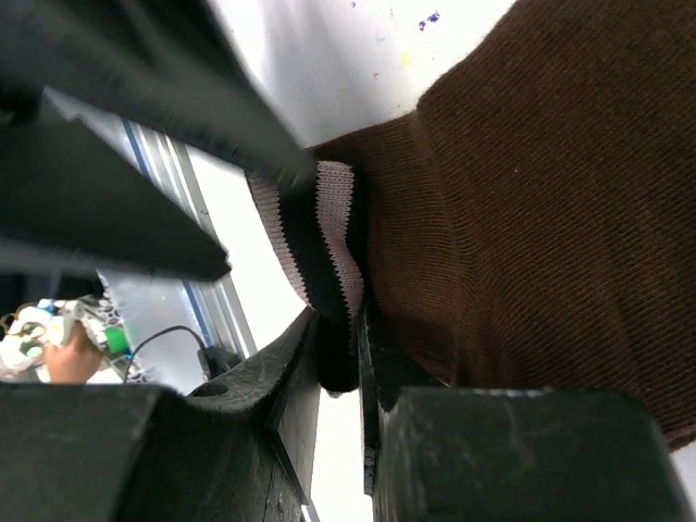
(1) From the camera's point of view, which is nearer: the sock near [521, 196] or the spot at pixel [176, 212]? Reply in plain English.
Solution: Between the sock near [521, 196] and the spot at pixel [176, 212], the lens is nearest to the sock near [521, 196].
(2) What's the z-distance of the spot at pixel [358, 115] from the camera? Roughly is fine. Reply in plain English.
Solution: The photo places the spot at pixel [358, 115] at a depth of 0.13 m.
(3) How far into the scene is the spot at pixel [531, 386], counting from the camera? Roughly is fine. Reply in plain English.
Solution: From the lens, the spot at pixel [531, 386] is about 0.09 m away.
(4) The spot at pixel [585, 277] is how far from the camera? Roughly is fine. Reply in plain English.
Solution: The camera depth at the spot at pixel [585, 277] is 0.08 m.
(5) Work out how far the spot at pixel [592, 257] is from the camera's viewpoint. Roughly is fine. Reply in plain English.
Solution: The spot at pixel [592, 257] sits 0.08 m from the camera.
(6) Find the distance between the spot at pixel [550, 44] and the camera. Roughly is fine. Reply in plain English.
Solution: Measured from the camera, the spot at pixel [550, 44] is 0.08 m away.
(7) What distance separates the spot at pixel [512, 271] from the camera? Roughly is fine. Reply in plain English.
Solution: From the viewpoint of this photo, the spot at pixel [512, 271] is 0.09 m away.
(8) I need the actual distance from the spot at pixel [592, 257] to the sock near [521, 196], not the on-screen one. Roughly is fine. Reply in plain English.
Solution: Straight-line distance, the spot at pixel [592, 257] to the sock near [521, 196]: 0.02 m.
